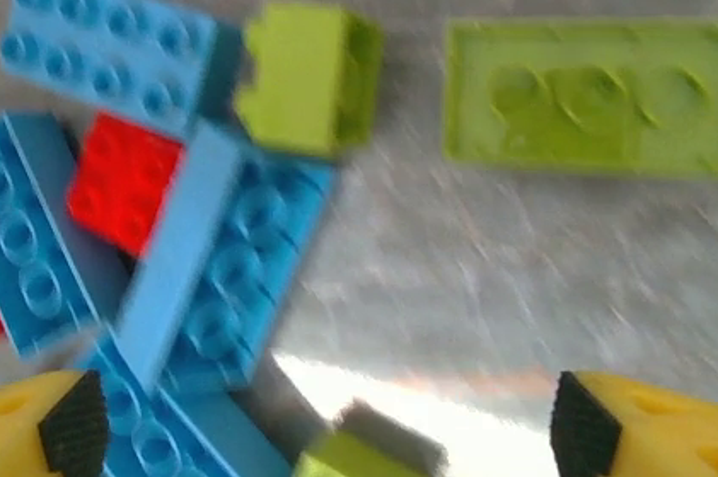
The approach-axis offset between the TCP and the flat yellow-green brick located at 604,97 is 6.7 cm.
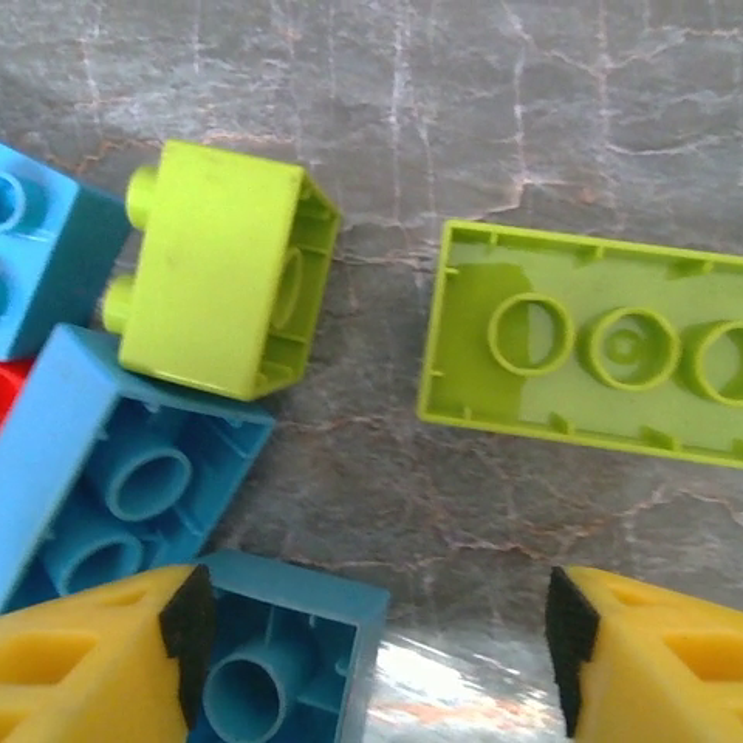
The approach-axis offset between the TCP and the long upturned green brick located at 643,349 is 2.0 cm.
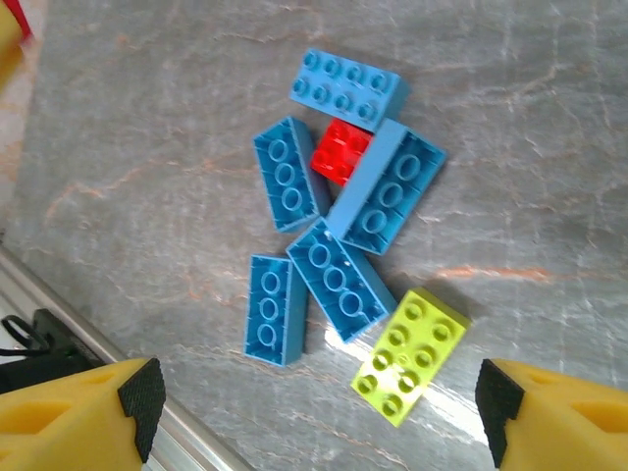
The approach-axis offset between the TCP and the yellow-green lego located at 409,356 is 7.5 cm.
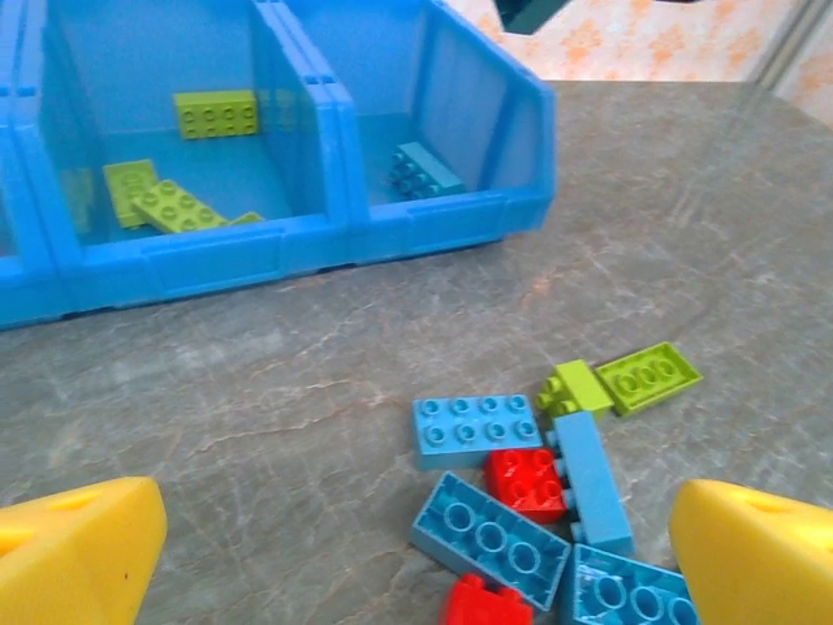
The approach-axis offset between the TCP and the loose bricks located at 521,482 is 12.0 cm.
